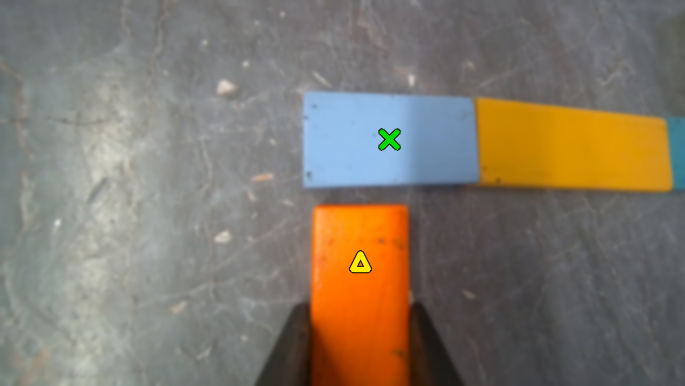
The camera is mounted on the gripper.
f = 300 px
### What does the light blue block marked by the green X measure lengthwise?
roughly 59 millimetres

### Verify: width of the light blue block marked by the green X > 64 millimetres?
no

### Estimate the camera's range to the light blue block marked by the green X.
roughly 99 millimetres

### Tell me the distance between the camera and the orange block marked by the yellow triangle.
roughly 87 millimetres

